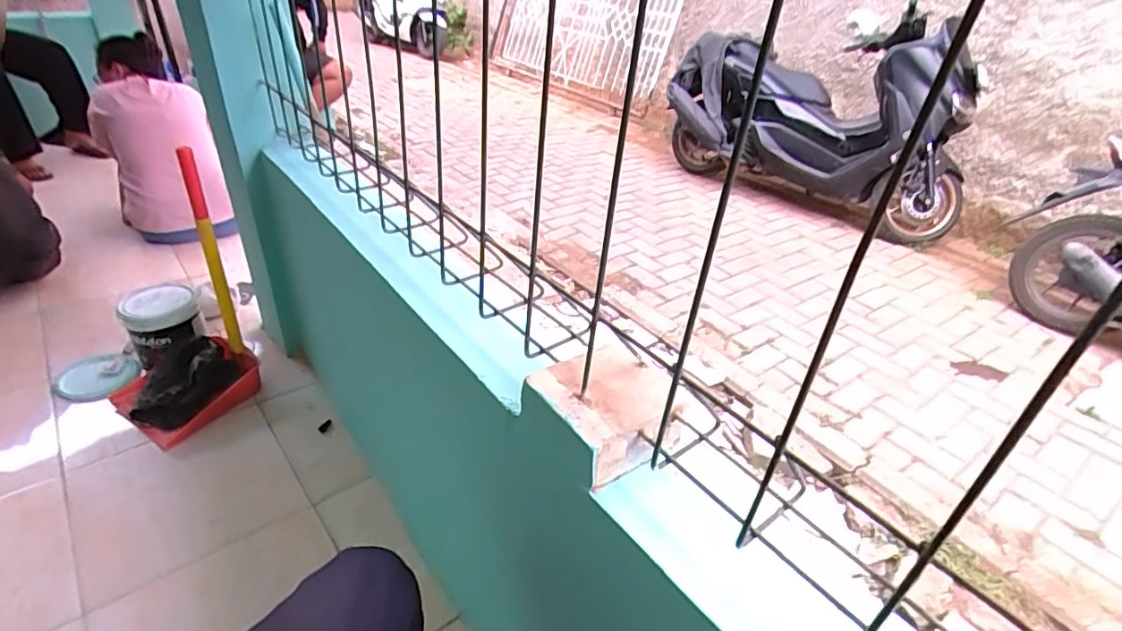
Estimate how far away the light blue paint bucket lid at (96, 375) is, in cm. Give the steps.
Edge pixels: (53, 390), (140, 367)
True size ≈ 23.4 cm
Size in pixels = √((140 - 53)² + (390 - 367)²) = 90 px
Focal length ≈ 560 px
Distance = focal length × true size / size in pixels = 560 × 23.4 / 90 = 145.6 cm
